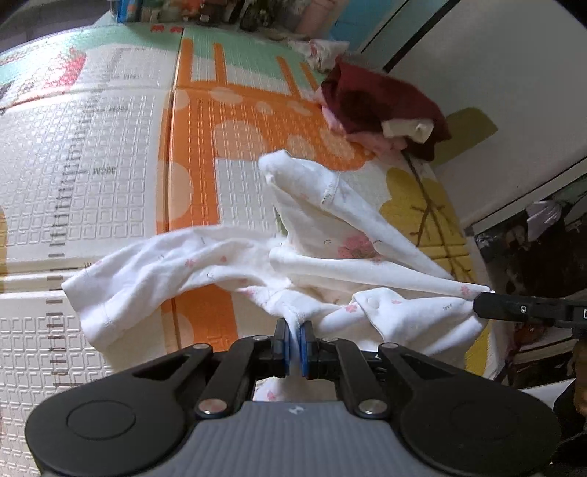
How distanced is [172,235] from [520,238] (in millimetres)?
2728

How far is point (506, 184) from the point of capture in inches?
50.40

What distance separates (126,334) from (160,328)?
0.109 feet

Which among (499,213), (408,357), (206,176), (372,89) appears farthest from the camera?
(499,213)

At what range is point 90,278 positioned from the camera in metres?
0.19

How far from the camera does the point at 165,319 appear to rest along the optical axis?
0.742 feet

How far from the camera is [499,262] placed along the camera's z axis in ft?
7.05

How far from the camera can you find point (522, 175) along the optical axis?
117.4 cm

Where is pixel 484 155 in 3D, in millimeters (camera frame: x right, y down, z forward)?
(1161, -646, 1300)

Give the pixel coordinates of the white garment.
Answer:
[330,235]

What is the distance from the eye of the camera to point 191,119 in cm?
31.8

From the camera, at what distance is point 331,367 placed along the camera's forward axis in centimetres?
9.8

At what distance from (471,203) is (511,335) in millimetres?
1770

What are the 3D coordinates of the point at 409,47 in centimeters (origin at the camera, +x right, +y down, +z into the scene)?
(75.8, -139.8, 128.3)

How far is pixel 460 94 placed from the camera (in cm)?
124.1

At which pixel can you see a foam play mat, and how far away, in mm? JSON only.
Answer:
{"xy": [109, 176], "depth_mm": 243}

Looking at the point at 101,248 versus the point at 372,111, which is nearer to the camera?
the point at 101,248

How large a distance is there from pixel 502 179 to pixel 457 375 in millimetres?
1817

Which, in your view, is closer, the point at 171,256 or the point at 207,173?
the point at 171,256
